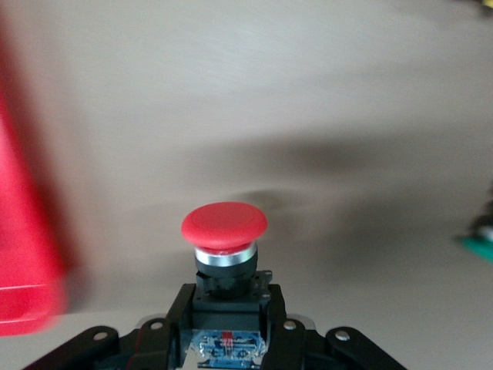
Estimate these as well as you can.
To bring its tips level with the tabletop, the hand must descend 55 millimetres.
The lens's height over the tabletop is 195 millimetres.
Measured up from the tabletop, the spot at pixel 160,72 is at 0 millimetres.
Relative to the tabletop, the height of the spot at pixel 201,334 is 83 millimetres.
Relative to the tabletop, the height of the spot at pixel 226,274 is 82 millimetres.
